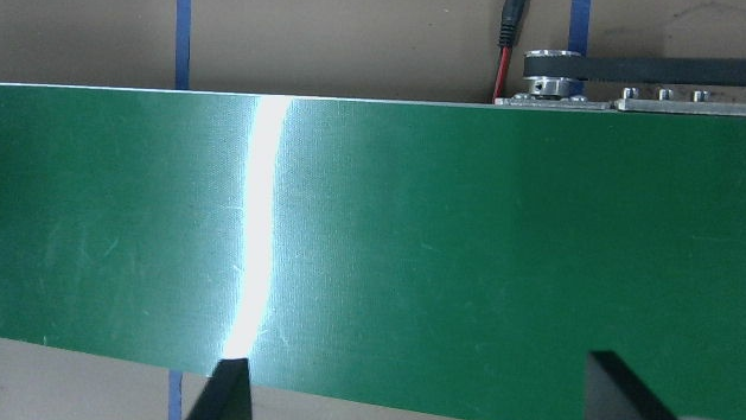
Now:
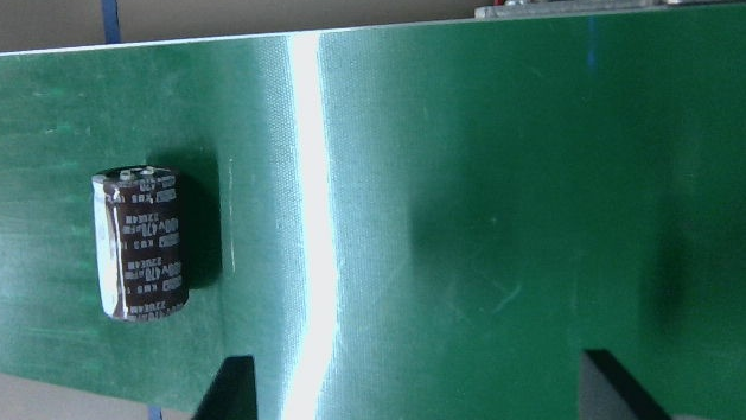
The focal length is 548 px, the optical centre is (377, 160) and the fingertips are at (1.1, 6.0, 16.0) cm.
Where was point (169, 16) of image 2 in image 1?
[233, 68]
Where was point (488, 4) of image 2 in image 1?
[494, 89]
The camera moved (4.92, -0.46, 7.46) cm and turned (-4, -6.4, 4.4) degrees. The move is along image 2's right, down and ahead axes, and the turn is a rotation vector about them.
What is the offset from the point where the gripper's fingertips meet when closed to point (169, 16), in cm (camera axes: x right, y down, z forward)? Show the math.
Match in image 1: (233, 68)
Lens distortion: small
With the camera's turn undone = (233, 68) rotated by (4, 6.4, -4.4) degrees = (287, 40)
Parallax in x = 287 - 169 = 118 px
Pixels from centre = 287 - 377 = -90 px
Depth = (focal length · move right - pixels from centre · move ahead) / parallax = (548 · 4.92 - (-90) · 7.46) / 118 = (2696.16 - (-671.4)) / 118 = 3367.56 / 118 = 28.5 cm
Right of the camera = (x - centre x) · depth / focal length = (169 - 377) · 28.5 / 548 = -10.8 cm
Down from the camera = (y - centre y) · depth / focal length = (16 - 160) · 28.5 / 548 = -7.5 cm
From the fingertips = (right, down, depth) - fingertips = (-10.8, -7.5, 28.5) - (1.1, 6.0, 16.0) = (-11.9, -13.5, 12.5) cm
Between the fingers? no
